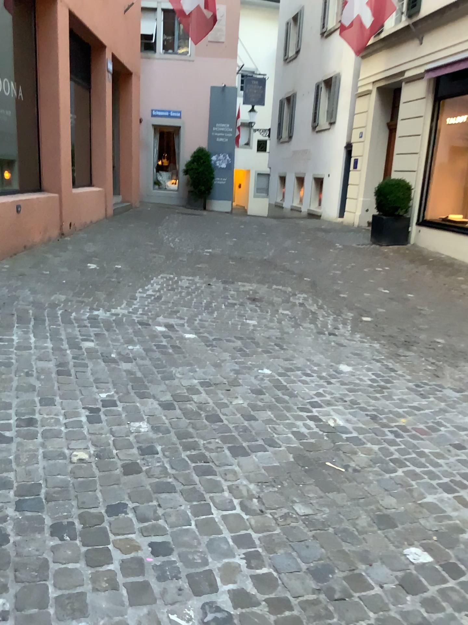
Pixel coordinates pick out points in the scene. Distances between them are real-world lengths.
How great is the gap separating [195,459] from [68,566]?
81cm

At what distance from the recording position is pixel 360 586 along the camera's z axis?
1.70m

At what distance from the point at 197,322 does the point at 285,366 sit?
101 cm

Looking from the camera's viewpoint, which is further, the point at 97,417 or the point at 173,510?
the point at 97,417

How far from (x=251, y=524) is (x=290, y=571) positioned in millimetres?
250

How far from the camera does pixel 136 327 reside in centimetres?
400

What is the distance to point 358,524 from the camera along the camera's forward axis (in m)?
2.02

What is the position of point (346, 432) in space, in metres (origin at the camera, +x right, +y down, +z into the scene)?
(0.61, 0.68, 2.81)

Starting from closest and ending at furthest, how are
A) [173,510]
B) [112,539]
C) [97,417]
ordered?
[112,539], [173,510], [97,417]

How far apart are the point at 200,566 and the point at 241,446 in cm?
84

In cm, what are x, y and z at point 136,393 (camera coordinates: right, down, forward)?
(-53, 48, 286)

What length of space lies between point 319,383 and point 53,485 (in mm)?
1974

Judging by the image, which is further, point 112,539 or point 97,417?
point 97,417

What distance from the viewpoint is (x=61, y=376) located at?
291 cm

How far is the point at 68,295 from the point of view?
457 centimetres

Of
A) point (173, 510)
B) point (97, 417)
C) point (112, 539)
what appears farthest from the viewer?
point (97, 417)

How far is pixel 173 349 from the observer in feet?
12.0

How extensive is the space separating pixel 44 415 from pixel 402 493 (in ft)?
5.50

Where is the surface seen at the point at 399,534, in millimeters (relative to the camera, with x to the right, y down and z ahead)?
(643, 882, 2004)

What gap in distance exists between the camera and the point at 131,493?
1.98m

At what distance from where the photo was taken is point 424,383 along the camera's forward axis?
12.3ft

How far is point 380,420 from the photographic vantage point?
303 cm
